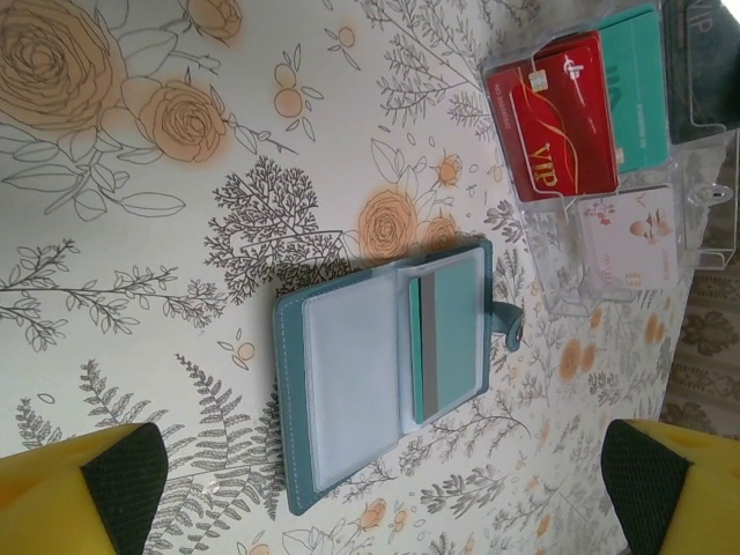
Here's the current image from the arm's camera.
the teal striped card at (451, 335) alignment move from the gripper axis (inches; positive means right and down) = [+1.6, +2.8]
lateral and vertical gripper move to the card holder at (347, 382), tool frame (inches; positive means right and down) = [-0.6, +2.6]
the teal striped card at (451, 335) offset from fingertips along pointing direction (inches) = 5.8
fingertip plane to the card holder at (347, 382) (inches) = 4.0
